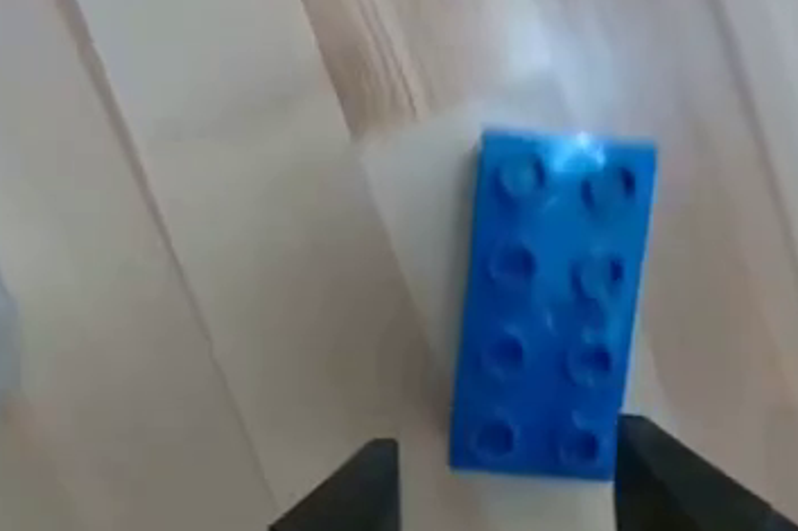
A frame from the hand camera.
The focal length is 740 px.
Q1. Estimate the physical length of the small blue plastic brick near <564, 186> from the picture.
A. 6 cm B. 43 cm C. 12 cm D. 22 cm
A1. A

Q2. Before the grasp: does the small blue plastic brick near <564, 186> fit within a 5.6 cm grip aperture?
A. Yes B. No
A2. A

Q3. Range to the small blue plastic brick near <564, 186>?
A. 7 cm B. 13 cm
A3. B

